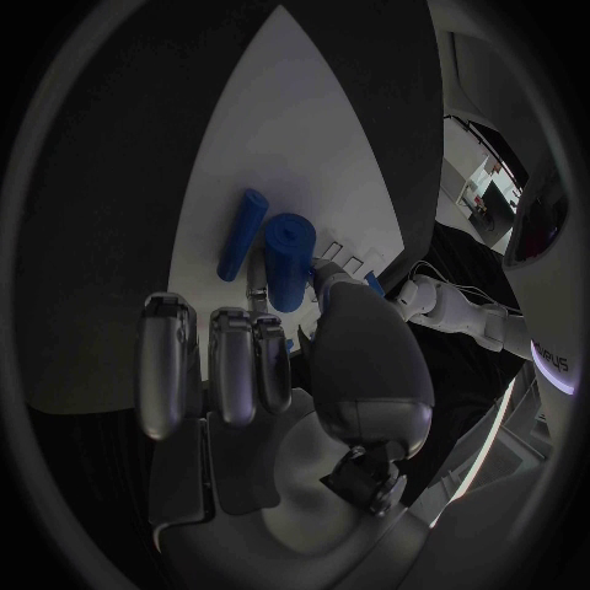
Prompt: Estimate how far the board near (295, 111) lies from the blue cylinder near (289, 259) in the physical scene. Roughly is fine.
Response: 67 mm

Prompt: Depth to the board near (295, 111), please. Roughly is fine.
Response: 64 mm

Prompt: How far does the blue cylinder near (289, 259) lie from the point of view of this shot? Roughly is fine.
Response: 100 mm

Prompt: distance from camera to pixel (242, 288)? Roughly is fine.
Response: 145 mm

